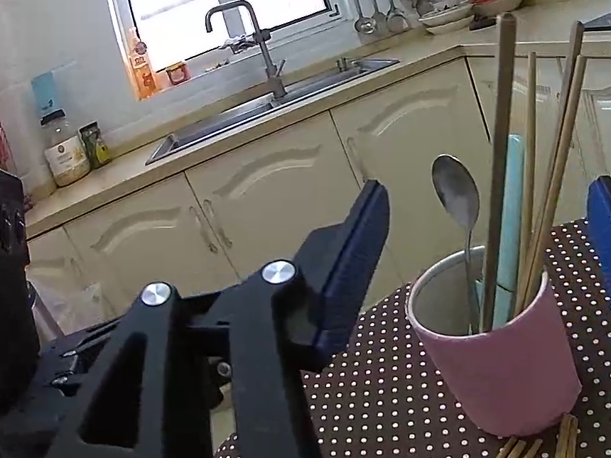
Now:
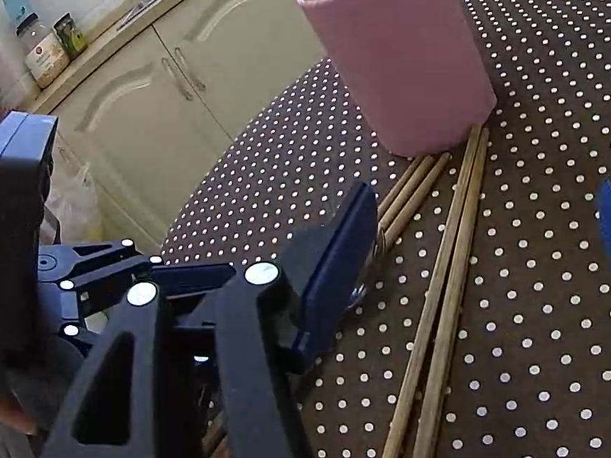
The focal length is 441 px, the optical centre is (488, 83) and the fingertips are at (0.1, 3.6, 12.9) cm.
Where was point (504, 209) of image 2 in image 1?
out of view
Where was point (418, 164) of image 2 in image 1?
[512, 446]
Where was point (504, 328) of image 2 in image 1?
out of view
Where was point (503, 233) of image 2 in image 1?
out of view
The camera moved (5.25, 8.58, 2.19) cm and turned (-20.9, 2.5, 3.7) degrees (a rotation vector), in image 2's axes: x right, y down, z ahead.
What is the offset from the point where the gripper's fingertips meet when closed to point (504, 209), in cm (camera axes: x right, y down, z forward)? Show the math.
Match in image 1: out of view, so can't triangulate
Estimated depth ≈ 19.3 cm
Right of the camera ≈ 0.7 cm
Down from the camera ≈ 5.7 cm
From the fingertips = (right, down, depth) - fingertips = (0.7, 5.7, 19.3) - (0.1, 3.6, 12.9) = (0.6, 2.1, 6.4) cm
Is that point where the fingertips would close? no
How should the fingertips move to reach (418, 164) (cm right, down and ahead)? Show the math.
Match in image 1: (512, 446)
Lens distortion: too large to triangulate
Estimated depth ≈ 23.4 cm
Right of the camera = (x - centre x) · depth / focal length = (418 - 488) · 23.4 / 441 = -3.7 cm
Down from the camera = (y - centre y) · depth / focal length = (164 - 83) · 23.4 / 441 = 4.3 cm
From the fingertips = (right, down, depth) - fingertips = (-3.7, 4.3, 23.4) - (0.1, 3.6, 12.9) = (-3.8, 0.7, 10.5) cm
Is that point where the fingertips would close? no
